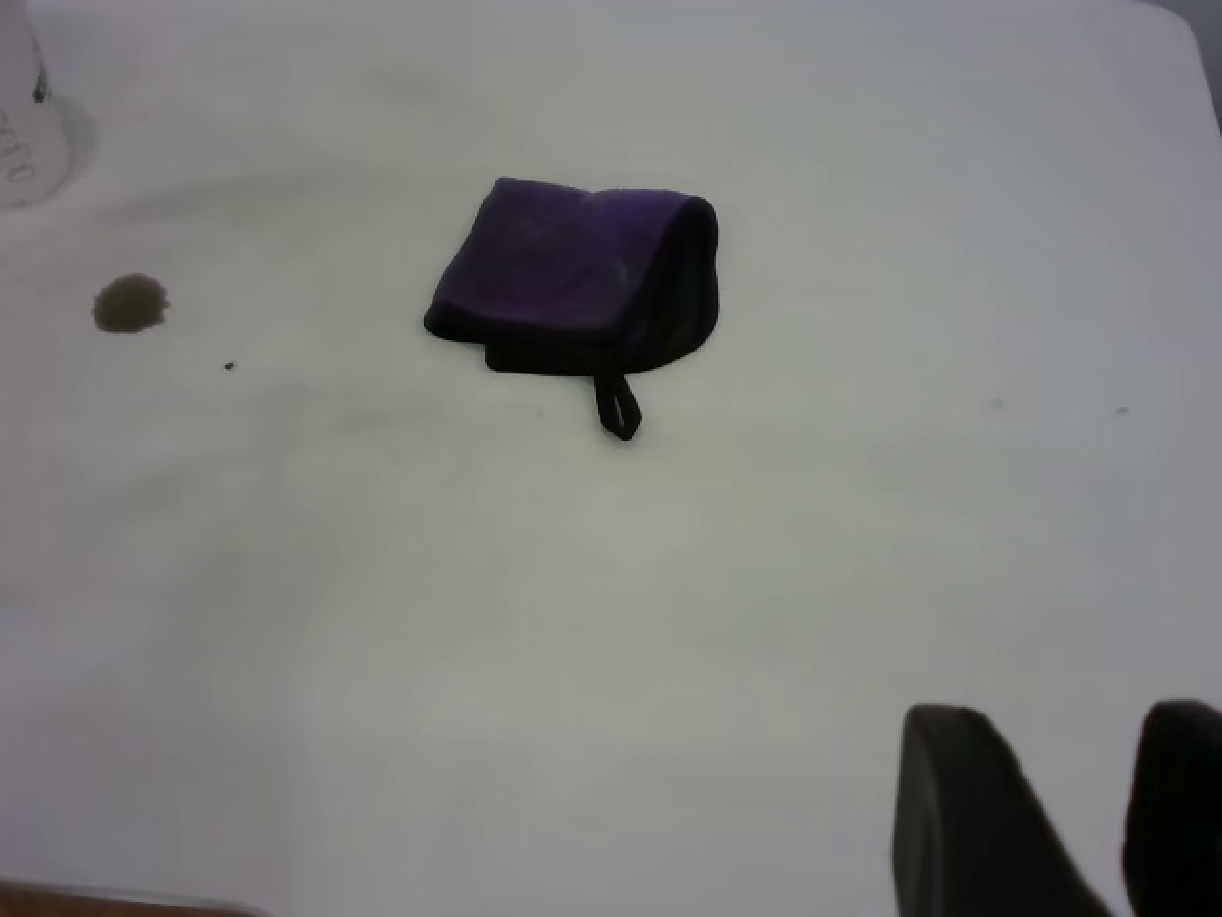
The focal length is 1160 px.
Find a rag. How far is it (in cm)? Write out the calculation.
Position in the image: (573, 277)
Edges: (476, 216), (703, 342)
Size in the image = √((703 - 476)² + (342 - 216)²) = 260 px
True size ≈ 13.7 cm
Distance from the camera = focal length × true size / size in the image = 1160 × 13.7 / 260 = 61.1 cm
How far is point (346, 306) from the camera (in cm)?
58.3
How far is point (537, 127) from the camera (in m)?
0.645
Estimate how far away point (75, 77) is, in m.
0.662
